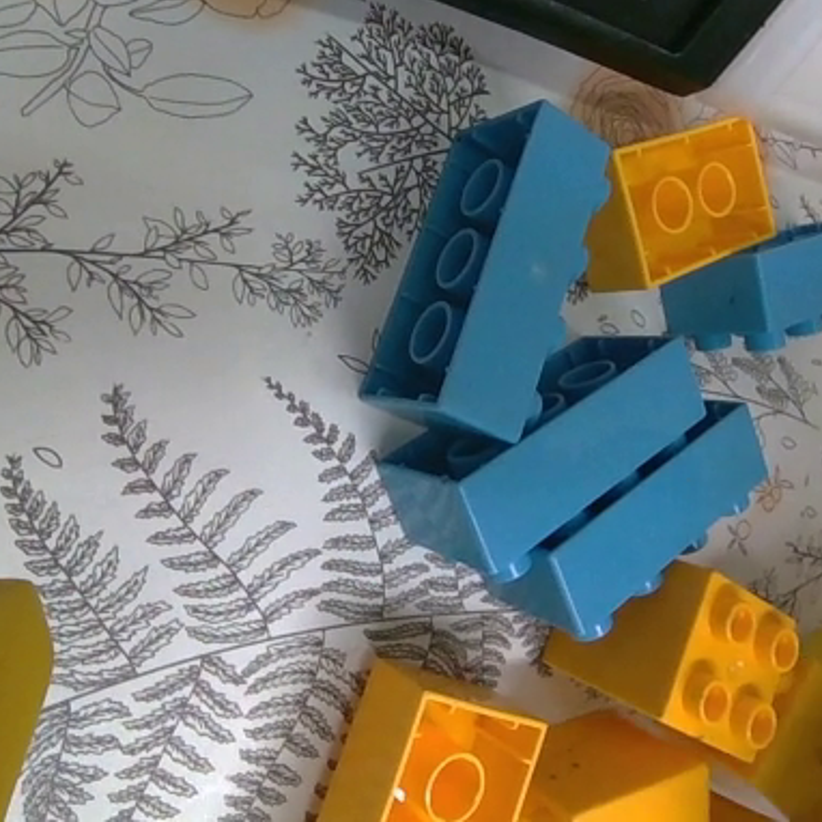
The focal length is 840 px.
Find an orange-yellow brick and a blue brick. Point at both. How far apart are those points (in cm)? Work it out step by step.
Orange-yellow brick: pixel (698, 655), depth: about 16.8 cm
Blue brick: pixel (474, 326), depth: about 15.1 cm
Gap in the image plane: about 8.1 cm
Depth gap = 16.8 - 15.1 = 1.7 cm
Total distance = sqrt(gap in the image plane^2 + depth gap^2) = sqrt(8.1^2 + 1.7^2) = 8.3 cm
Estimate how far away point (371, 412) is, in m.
0.174
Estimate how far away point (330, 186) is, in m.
0.171
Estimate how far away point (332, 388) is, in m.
0.170
